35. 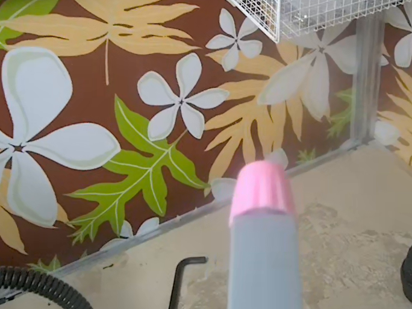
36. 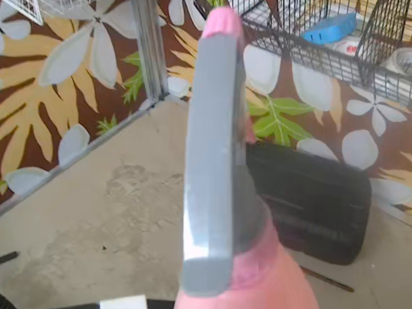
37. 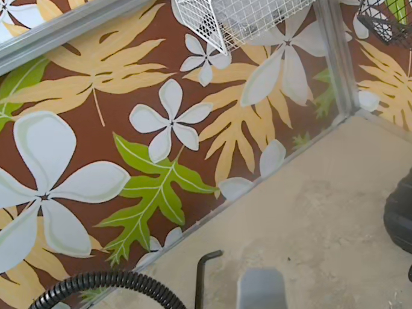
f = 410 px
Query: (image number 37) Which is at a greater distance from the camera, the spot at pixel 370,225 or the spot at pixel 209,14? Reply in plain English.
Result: Probably the spot at pixel 370,225.
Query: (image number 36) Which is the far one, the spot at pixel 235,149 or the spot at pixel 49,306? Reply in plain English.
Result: The spot at pixel 49,306.
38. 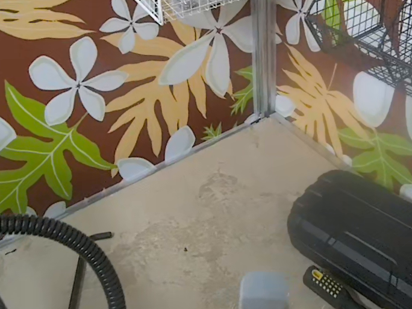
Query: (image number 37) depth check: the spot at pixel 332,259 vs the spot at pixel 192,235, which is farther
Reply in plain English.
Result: The spot at pixel 192,235 is farther.
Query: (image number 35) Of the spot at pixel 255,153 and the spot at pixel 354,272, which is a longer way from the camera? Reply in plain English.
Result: It's the spot at pixel 255,153.
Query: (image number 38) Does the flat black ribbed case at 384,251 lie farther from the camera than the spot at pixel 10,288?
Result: no
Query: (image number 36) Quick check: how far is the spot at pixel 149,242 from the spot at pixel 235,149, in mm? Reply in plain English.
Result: It comes to 547 mm.
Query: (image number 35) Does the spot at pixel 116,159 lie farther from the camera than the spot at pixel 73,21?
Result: yes
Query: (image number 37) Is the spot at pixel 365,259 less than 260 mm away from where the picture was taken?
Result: no
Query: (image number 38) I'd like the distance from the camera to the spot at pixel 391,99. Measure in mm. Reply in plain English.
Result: It's roughly 611 mm from the lens.
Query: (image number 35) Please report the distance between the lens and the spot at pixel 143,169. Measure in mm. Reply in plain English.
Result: About 691 mm.
